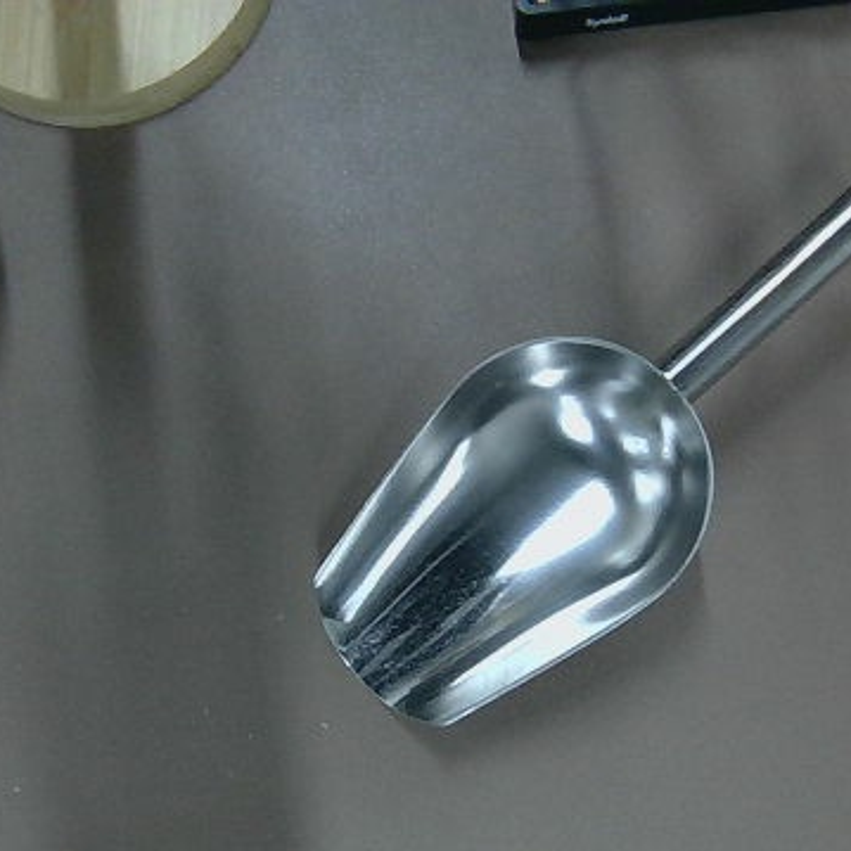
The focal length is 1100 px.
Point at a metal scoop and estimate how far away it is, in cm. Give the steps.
Pixel: (546, 508)
Endpoints: (568, 339), (695, 551)
Size in pixels = sqrt((695 - 568)^2 + (551 - 339)^2) = 247 px
True size ≈ 8.1 cm
Distance from the camera = focal length * true size / size in pixels = 1100 * 8.1 / 247 = 36.1 cm
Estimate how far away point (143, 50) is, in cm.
41.3
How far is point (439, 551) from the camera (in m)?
0.377
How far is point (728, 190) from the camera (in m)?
0.408
